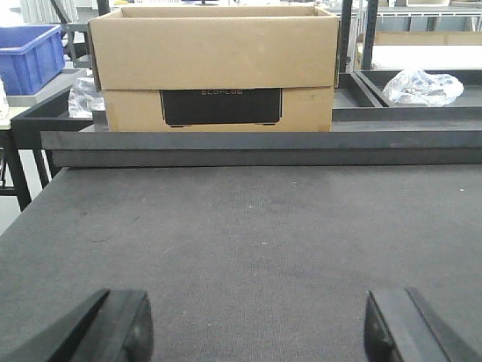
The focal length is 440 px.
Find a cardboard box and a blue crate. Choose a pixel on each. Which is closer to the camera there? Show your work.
Cardboard box: pixel (186, 68), depth ≈ 84.5 cm
Blue crate: pixel (26, 53), depth ≈ 145.4 cm
Comparison: 84.5 < 145.4
Answer: cardboard box
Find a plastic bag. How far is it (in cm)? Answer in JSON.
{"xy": [413, 87], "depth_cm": 162.4}
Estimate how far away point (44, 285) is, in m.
0.59
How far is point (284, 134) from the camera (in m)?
0.89
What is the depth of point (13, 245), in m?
0.68
